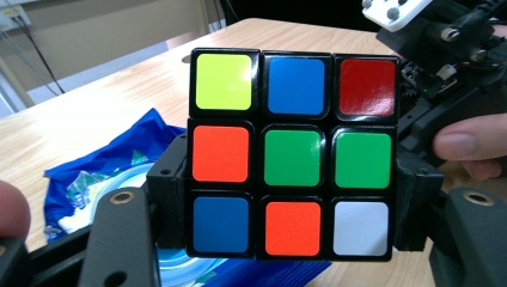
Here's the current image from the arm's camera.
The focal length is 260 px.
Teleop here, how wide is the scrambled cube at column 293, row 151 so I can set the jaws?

6.0cm.

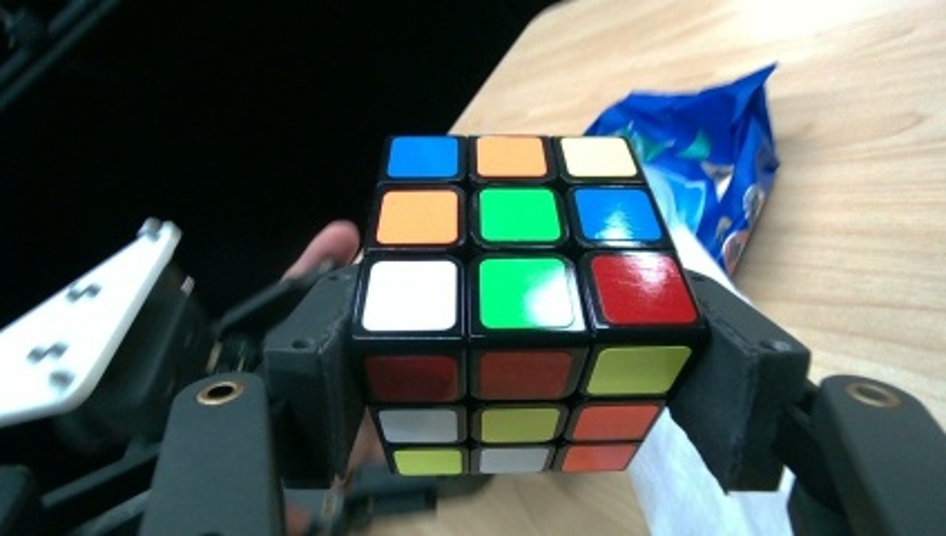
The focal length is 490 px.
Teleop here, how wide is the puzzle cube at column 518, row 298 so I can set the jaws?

5.5cm.

